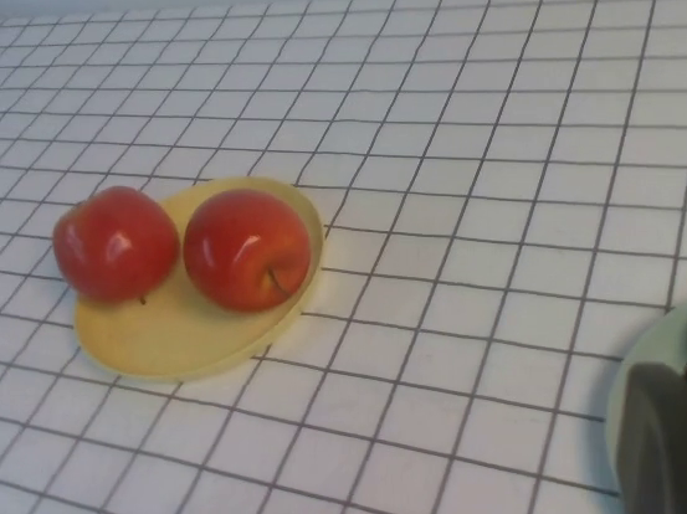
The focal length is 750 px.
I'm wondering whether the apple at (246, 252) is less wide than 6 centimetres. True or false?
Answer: false
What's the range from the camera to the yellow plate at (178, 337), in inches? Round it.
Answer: 22 inches
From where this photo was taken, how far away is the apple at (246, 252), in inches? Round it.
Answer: 19 inches
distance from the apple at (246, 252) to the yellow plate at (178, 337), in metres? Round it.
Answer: 0.11 metres
